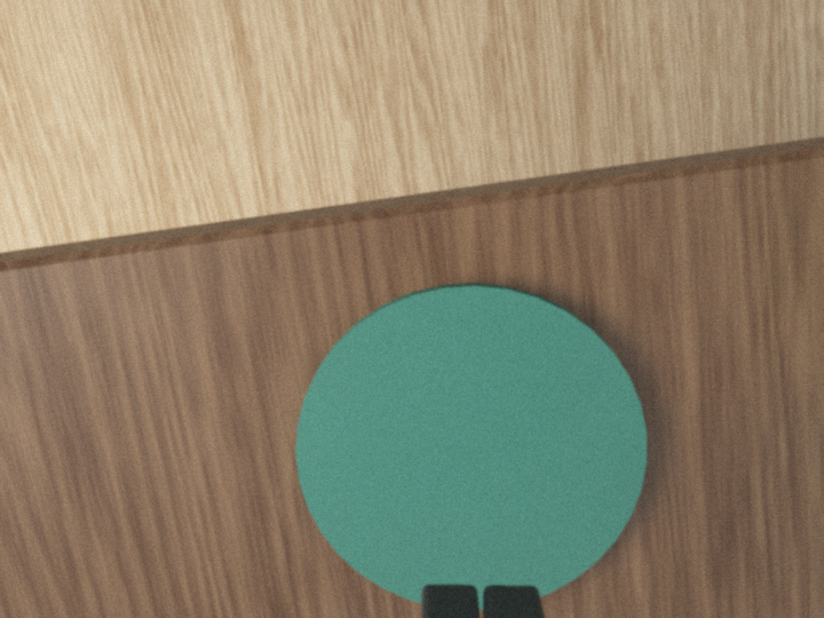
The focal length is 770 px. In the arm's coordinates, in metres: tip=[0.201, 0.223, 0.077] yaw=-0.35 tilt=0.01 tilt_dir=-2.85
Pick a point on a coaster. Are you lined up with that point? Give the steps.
Coaster: pixel (470, 442)
Going straight down, the gripper lands at: (471, 502)
Error right in the image ≈ 0.000 m
Error up in the image ≈ 0.016 m
Image right, in the arm's axes = (cos(yaw), sin(yaw)) = (cos(-0.35), sin(-0.35)) = (0.939, -0.343)
Image up, in the arm's axes = (-sin(yaw), cos(yaw)) = (0.343, 0.939)
Move = error right × image right + error up × image up = 0.000 × (0.939, -0.343) + 0.016 × (0.343, 0.939) = (0.005, 0.015) m
Target = tip + move = (0.201, 0.223) + (0.005, 0.015) = (0.206, 0.238) m
Length of the move = √(0.005² + 0.015²) = 0.016 m
Lined up (within 0.02 m)? 0.016 < 0.02, so yes
